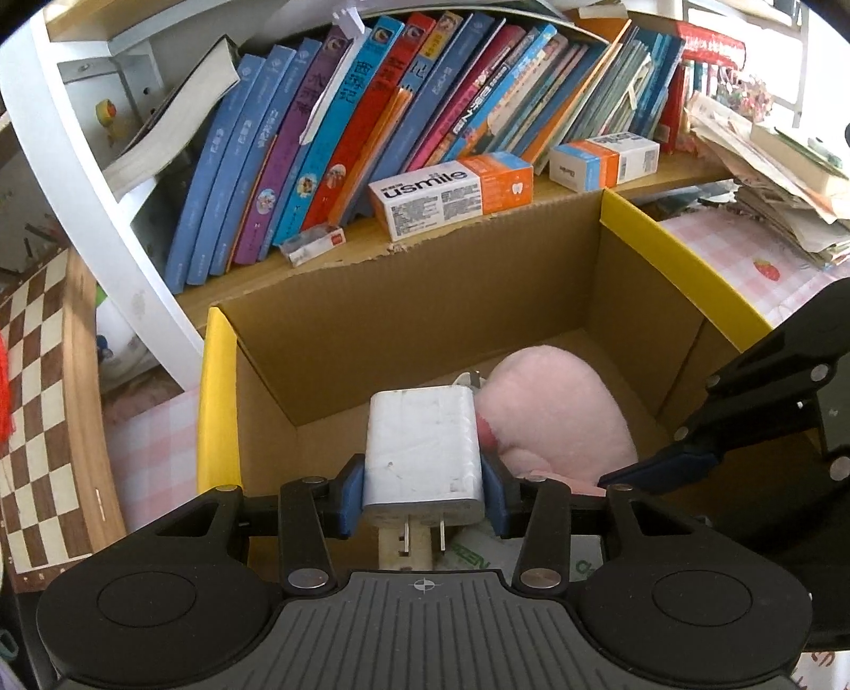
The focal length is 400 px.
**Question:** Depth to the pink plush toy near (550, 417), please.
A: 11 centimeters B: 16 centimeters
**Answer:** B: 16 centimeters

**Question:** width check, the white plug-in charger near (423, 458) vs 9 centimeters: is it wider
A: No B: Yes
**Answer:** A: No

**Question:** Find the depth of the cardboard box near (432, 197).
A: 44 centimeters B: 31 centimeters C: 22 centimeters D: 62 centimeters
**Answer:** B: 31 centimeters

